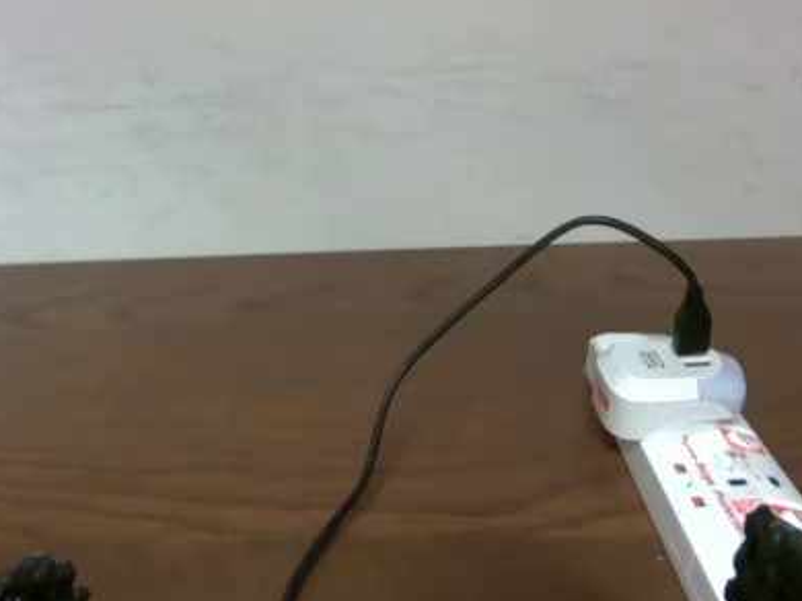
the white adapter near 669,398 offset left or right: 14 centimetres to the right.
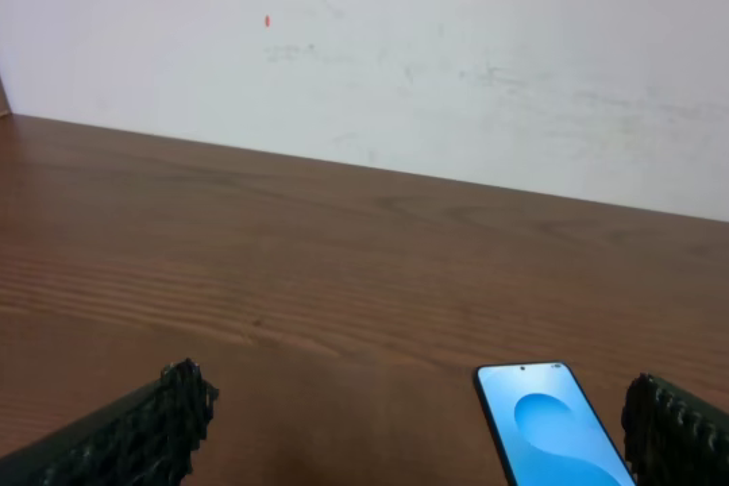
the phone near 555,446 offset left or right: 9 centimetres to the right.
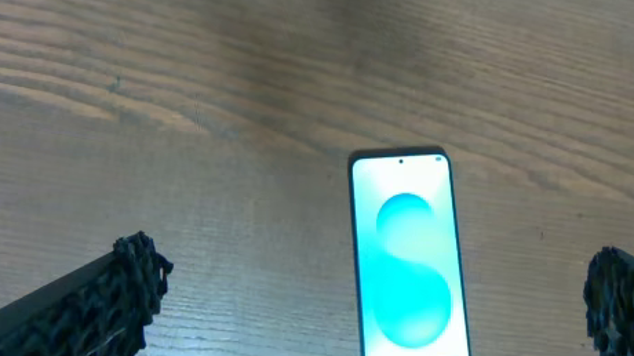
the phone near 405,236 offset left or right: 2 centimetres to the right.
